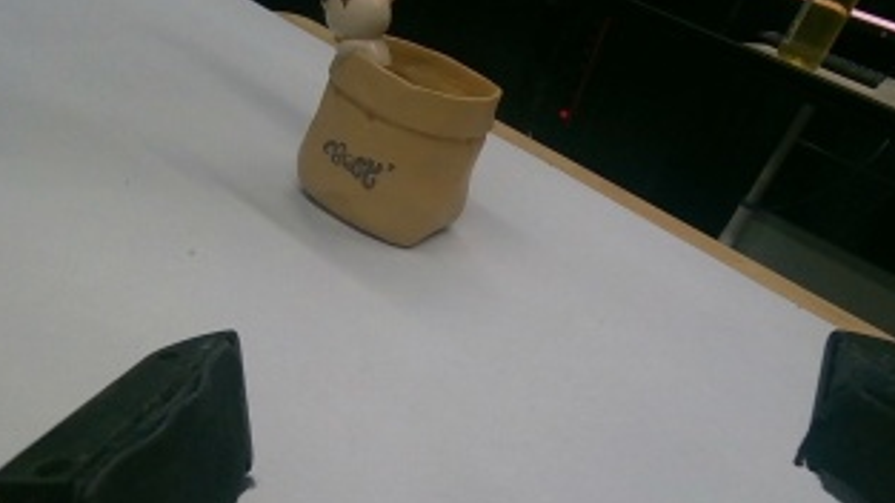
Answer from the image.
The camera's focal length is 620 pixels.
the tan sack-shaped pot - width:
7.5 cm
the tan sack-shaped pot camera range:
26.6 cm
